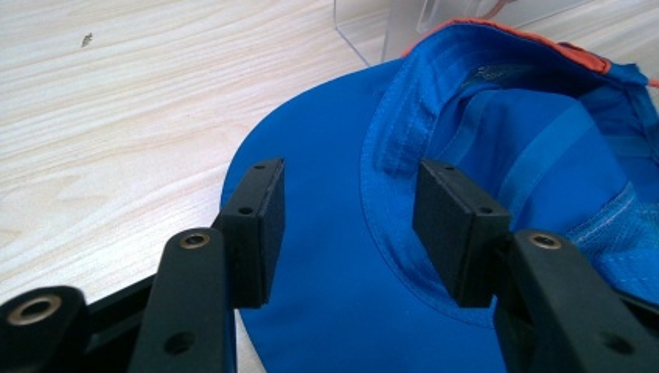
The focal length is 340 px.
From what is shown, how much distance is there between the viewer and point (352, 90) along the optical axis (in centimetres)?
15.9

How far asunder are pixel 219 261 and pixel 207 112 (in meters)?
0.16

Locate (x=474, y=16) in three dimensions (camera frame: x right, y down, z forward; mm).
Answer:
(95, -112, 220)

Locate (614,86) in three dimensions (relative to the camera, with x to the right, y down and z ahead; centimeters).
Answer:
(16.2, -5.7, 19.0)

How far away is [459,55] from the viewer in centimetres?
18.0

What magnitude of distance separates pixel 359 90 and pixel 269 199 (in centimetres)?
9.2

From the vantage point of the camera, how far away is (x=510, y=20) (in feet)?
0.82

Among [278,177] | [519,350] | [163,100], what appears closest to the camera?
[519,350]

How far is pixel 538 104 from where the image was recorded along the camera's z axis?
0.16 meters

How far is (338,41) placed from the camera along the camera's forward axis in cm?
25.0

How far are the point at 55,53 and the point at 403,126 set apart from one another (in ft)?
0.81

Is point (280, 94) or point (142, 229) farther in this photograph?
point (280, 94)

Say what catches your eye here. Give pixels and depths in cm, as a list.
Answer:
- cap (350,257): 15.7 cm

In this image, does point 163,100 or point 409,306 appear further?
point 163,100

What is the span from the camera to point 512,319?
6.7 centimetres

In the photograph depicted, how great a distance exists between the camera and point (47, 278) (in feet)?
0.51

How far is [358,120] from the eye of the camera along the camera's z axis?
6.40 inches
